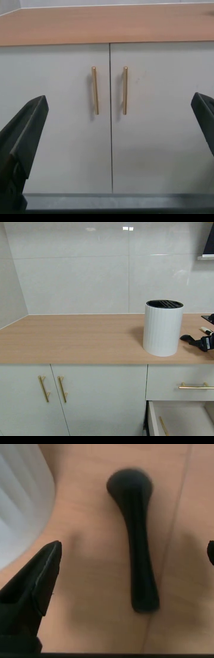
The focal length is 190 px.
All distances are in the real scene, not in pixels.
The distance separating point (x=31, y=576) and point (x=54, y=487) is roughly 0.145 m.
Seen from the camera, point (x=166, y=459) lies at a depth of 0.207 m.
The scene depth at point (x=121, y=456) is 0.213 m.
